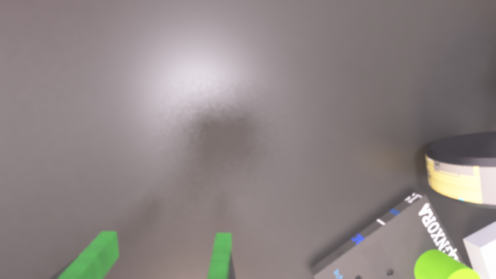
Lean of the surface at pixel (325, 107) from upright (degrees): 90°
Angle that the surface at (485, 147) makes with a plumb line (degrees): 0°
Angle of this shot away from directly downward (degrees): 10°
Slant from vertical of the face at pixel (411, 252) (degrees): 90°
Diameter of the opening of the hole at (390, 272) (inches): 0.3 inches
